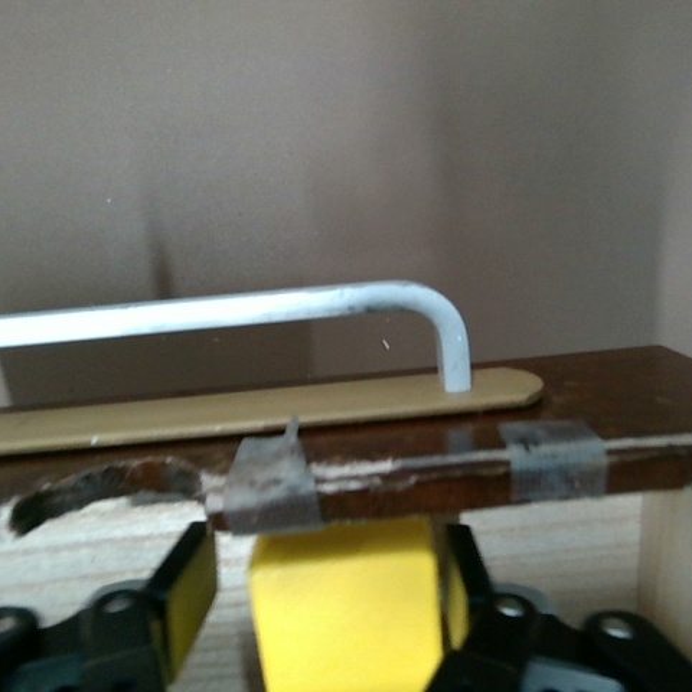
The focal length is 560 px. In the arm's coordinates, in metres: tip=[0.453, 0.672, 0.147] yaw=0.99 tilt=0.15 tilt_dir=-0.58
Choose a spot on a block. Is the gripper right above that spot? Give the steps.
Block: pixel (342, 597)
Going straight down, the gripper lands at: (334, 551)
Error right in the picture ≈ 0.002 m
Error up in the picture ≈ -0.002 m
Picture right, in the arm's axes = (cos(yaw), sin(yaw)) = (cos(0.99), sin(0.99)) = (0.549, 0.836)
Picture up, in the arm's axes = (-sin(yaw), cos(yaw)) = (-0.836, 0.549)
Move = error right * picture right + error up * picture up = 0.002 * (0.549, 0.836) + (-0.002) * (-0.836, 0.549) = (0.003, 0.001) m
Target = tip + move = (0.453, 0.672) + (0.003, 0.001) = (0.456, 0.673) m
Distance to move = sqrt(0.003^2 + 0.001^2) = 0.003 m
Lined up (within 0.02 m)? 0.003 < 0.02, so yes
